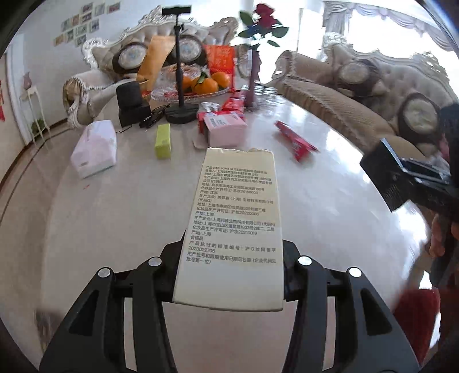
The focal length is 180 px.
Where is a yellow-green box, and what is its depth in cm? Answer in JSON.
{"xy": [163, 141], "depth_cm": 30.6}
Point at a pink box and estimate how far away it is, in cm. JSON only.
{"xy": [225, 130], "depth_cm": 31.9}
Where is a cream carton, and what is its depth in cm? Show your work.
Position in the image: (233, 218)
Endpoints: (187, 227), (281, 232)
Apparent size = √((281 − 187)² + (232 − 227)²) = 94 px
Actual size ≈ 4.3 cm
Distance = focal length × actual size / apparent size = 180 × 4.3 / 94 = 8.2 cm
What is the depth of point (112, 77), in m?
1.208
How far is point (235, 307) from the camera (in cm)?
5.7
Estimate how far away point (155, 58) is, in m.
0.504
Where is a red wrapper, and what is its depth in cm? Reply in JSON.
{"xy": [297, 142], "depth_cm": 33.2}
